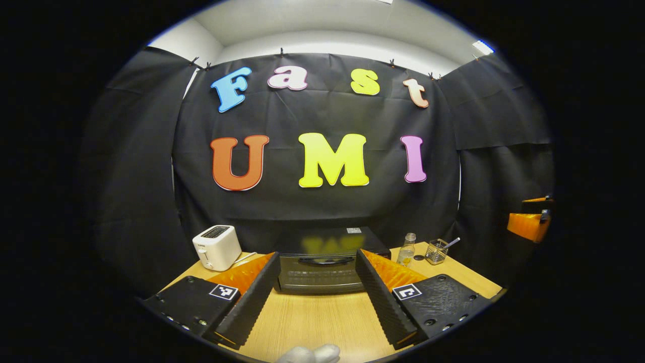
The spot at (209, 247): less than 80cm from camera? yes
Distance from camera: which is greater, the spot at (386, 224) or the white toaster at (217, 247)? The spot at (386, 224).
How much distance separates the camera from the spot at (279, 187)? It's roughly 71.8cm from the lens.
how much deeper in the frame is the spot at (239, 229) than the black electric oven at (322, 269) About 31.3cm further away.
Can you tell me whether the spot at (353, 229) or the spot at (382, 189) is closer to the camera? That's the spot at (353, 229).
